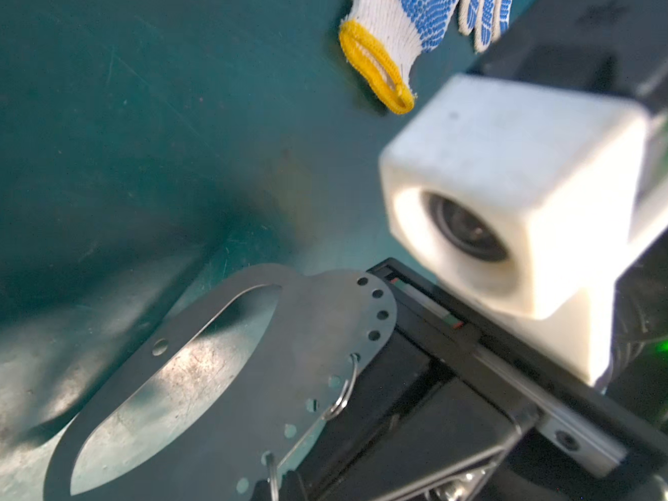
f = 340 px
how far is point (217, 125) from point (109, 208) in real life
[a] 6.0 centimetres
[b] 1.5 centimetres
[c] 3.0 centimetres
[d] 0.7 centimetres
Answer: a
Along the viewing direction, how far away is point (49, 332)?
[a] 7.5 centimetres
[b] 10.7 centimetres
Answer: b
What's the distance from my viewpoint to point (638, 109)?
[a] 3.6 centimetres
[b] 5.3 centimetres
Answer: b
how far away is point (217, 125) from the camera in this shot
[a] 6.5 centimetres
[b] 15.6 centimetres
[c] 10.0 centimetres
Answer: b
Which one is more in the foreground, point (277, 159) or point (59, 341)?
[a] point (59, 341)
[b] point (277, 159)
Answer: a
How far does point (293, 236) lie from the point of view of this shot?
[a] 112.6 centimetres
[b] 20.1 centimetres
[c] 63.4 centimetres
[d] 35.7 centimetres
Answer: b
